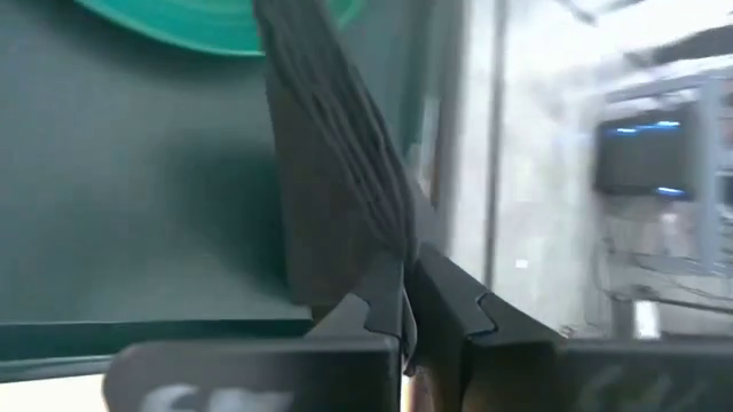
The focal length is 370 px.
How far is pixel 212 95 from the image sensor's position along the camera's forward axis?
0.805ft

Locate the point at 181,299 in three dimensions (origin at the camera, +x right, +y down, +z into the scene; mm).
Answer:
(-115, 59, 228)

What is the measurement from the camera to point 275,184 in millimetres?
270

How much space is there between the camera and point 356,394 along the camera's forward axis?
0.034 m

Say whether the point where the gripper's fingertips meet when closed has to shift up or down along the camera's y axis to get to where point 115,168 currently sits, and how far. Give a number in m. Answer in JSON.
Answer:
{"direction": "up", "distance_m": 0.039}

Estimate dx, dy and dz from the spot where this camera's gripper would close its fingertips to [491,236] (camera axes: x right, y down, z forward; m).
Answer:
(0.706, 0.161, 1.983)

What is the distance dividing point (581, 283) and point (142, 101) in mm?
3118

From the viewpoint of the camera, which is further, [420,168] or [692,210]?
[692,210]

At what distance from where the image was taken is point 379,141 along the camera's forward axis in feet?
0.360

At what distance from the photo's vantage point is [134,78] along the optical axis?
21.8 centimetres

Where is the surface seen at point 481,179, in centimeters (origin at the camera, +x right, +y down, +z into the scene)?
(64.4, -14.4, 205.2)

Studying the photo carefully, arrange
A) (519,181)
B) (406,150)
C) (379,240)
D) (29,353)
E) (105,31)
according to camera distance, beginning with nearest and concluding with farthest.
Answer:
(379,240), (29,353), (105,31), (406,150), (519,181)

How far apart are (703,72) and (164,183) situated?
129.98 inches

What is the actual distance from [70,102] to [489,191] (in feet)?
6.838

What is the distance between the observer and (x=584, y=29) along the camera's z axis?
2726 mm

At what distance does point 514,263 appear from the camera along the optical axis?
2217 mm

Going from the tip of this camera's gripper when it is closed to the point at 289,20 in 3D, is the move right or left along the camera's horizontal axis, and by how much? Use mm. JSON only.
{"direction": "left", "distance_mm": 34}

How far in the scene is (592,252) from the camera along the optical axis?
2822mm

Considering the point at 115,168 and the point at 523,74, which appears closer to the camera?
the point at 115,168

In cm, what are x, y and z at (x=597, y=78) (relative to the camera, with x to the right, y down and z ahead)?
(180.4, -98.7, 284.1)

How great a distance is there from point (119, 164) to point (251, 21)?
12.6cm

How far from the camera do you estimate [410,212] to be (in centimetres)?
10.4

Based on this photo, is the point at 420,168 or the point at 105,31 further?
the point at 420,168

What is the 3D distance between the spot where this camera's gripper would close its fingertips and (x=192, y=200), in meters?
0.178

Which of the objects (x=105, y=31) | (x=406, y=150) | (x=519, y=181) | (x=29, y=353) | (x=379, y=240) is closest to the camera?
(x=379, y=240)

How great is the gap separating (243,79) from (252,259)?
12.6 centimetres

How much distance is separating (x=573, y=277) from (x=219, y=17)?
9.751ft
